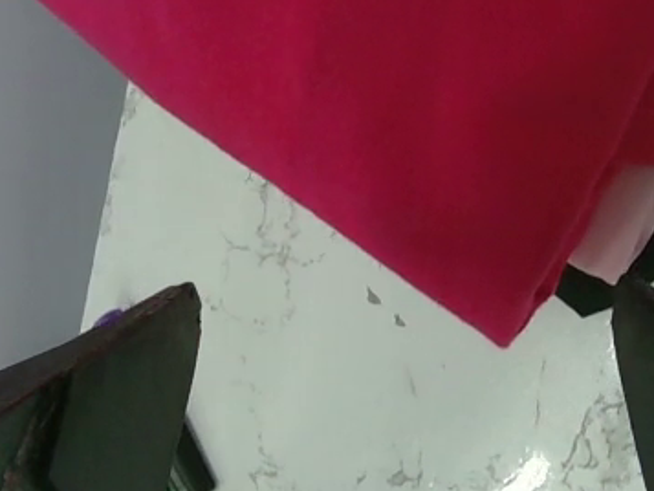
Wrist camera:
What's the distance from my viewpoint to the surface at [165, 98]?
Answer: 19.0 cm
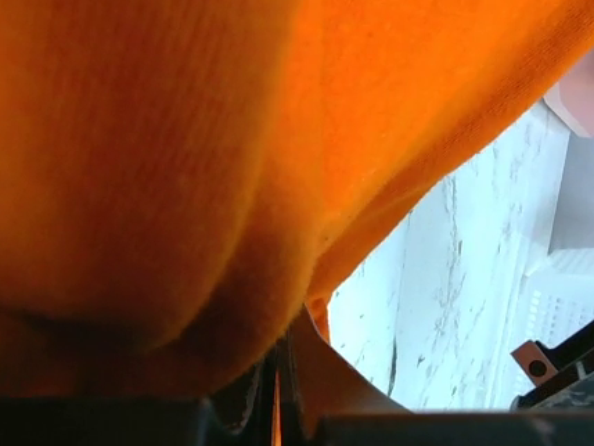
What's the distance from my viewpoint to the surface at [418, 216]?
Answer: 37.2 cm
